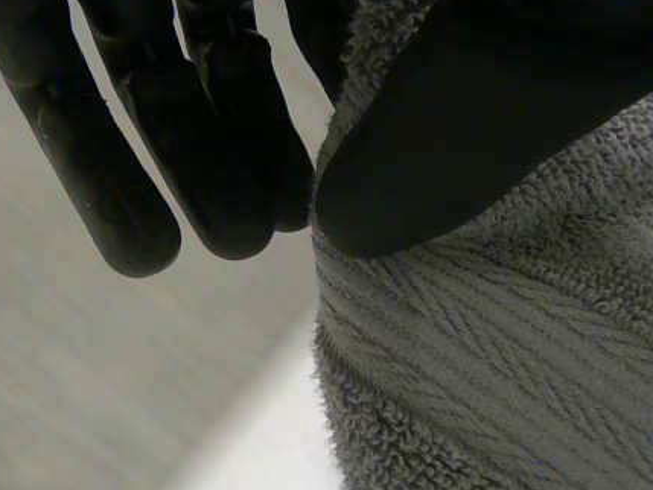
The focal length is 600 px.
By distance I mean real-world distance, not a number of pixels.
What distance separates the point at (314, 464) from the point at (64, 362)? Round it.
Around 10 in.

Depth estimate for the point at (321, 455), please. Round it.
Around 19 in.

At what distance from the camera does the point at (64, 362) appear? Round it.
Around 21 in.

